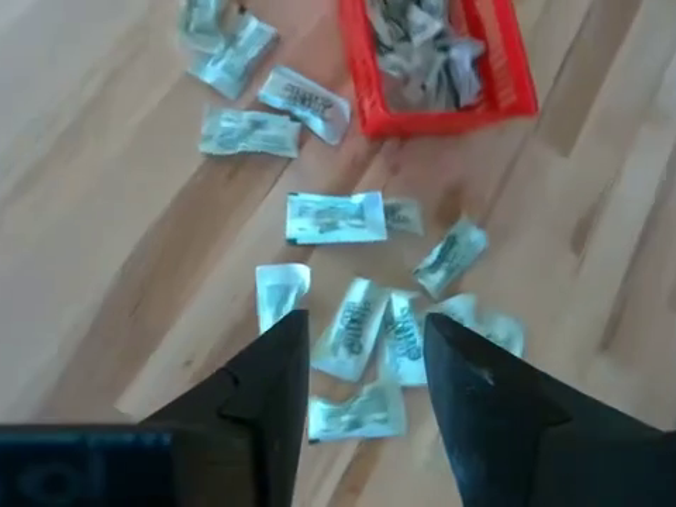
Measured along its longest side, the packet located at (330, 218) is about 0.061 metres.
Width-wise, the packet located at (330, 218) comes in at 0.030 metres.
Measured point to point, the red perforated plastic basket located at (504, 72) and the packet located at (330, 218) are 0.157 metres apart.
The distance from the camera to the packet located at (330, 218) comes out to 0.287 metres.
